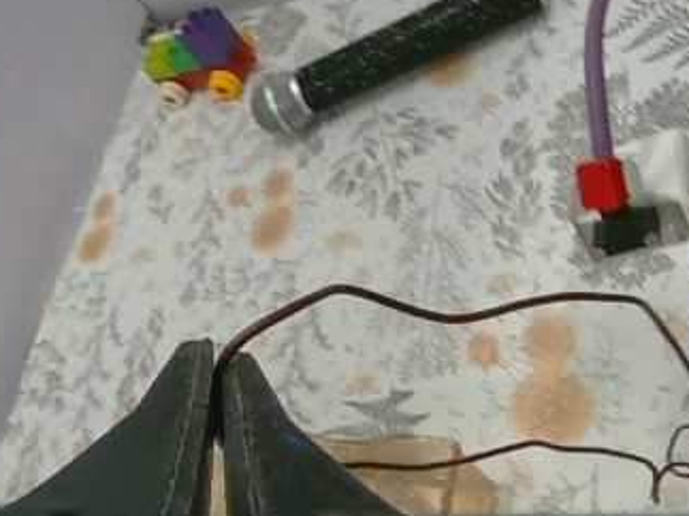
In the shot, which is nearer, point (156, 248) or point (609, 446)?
point (609, 446)

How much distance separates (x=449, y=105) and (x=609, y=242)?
30.2cm

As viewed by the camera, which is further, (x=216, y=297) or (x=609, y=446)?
(x=216, y=297)

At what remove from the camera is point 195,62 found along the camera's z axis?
2.442 feet

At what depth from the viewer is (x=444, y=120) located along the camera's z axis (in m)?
0.624

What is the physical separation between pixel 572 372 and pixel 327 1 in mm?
419

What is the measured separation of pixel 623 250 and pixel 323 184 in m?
0.335

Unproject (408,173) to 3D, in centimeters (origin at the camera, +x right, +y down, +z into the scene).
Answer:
(4.4, -6.1, 61.7)

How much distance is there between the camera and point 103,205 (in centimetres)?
78.0

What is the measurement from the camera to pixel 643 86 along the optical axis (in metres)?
0.558

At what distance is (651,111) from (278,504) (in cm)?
52.0

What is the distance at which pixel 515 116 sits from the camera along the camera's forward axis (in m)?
0.596

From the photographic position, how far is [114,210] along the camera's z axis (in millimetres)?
770

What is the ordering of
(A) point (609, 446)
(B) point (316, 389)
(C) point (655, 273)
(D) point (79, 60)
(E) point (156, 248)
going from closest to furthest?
(A) point (609, 446) < (C) point (655, 273) < (B) point (316, 389) < (E) point (156, 248) < (D) point (79, 60)

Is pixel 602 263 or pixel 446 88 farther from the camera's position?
pixel 446 88

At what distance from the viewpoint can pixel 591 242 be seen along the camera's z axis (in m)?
0.353

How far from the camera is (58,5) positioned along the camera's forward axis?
2.608 feet

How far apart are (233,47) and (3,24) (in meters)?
0.217

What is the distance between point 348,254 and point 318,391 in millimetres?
103

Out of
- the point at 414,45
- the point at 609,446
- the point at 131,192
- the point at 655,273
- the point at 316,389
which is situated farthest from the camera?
the point at 131,192

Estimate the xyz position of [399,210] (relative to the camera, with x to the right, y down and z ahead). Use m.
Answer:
(0.038, -0.034, 0.606)

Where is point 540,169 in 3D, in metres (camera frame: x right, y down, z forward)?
(0.125, -0.057, 0.566)

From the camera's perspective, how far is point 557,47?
0.606 m
